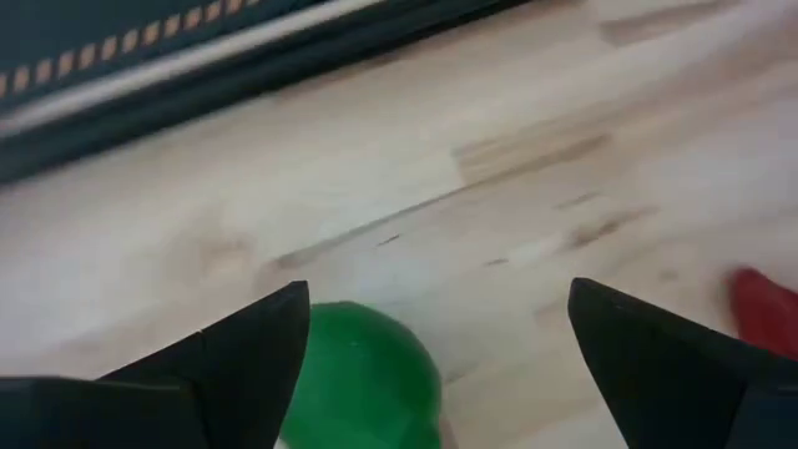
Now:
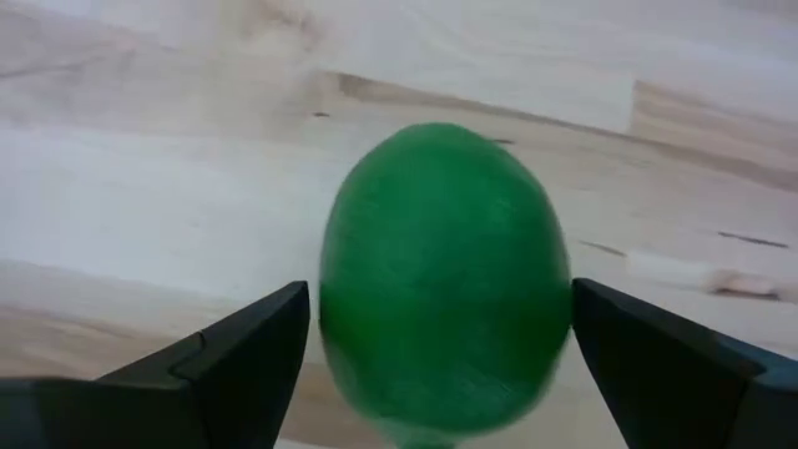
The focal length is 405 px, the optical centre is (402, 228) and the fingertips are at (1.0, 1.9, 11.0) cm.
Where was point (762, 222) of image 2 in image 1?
[576, 185]
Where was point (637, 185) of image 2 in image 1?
[489, 211]
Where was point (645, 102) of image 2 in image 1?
[463, 160]
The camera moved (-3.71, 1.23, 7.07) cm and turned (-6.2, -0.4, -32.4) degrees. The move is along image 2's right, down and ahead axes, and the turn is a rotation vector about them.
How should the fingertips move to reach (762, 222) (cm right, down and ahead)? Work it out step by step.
Same point in image 1: (576, 185)
Lens distortion: small
With the camera's turn undone = (576, 185) rotated by (6.2, 0.4, 32.4) degrees = (588, 244)
Disparity in x = 588 - 762 = -174 px
Pixels from centre = 588 - 402 = 186 px
Depth = (focal length × move right - pixels from centre × move ahead) / disparity = (405 × (-3.71) - 186 × 7.07) / (-174) = (-1502.55 - 1315.02) / (-174) = -2817.57 / (-174) = 16.2 cm
Right of the camera ≈ 14.6 cm
Down from the camera ≈ -0.2 cm
Offset = (right, down, depth) - fingertips = (14.6, -0.2, 16.2) - (1.0, 1.9, 11.0) = (13.6, -2.1, 5.2) cm
Between the fingers? no
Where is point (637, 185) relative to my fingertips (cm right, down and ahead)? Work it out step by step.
Same point in image 1: (489, 211)
Lens distortion: small
With the camera's turn undone = (489, 211) rotated by (6.2, 0.4, 32.4) degrees = (500, 220)
Disparity in x = 500 - 637 = -137 px
Pixels from centre = 500 - 402 = 98 px
Depth = (focal length × move right - pixels from centre × move ahead) / disparity = (405 × (-3.71) - 98 × 7.07) / (-137) = (-1502.55 - 692.86) / (-137) = -2195.41 / (-137) = 16.0 cm
Right of the camera = (x - centre x) × depth / focal length = (637 - 402) × 16.0 / 405 = 9.3 cm
Down from the camera = (y - centre y) × depth / focal length = (185 - 228) × 16.0 / 405 = -1.7 cm
Offset = (right, down, depth) - fingertips = (9.3, -1.7, 16.0) - (1.0, 1.9, 11.0) = (8.3, -3.6, 5.0) cm
Between the fingers? no
